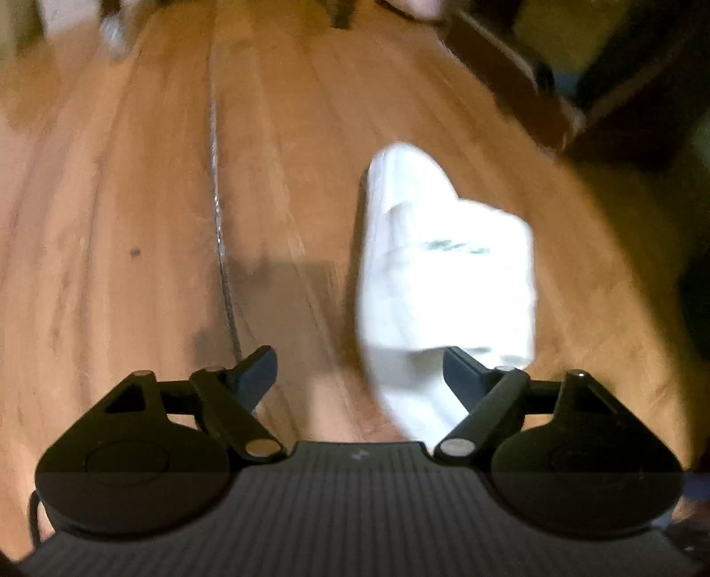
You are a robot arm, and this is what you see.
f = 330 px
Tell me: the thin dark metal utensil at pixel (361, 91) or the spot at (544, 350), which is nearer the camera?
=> I don't see the thin dark metal utensil anywhere in the frame.
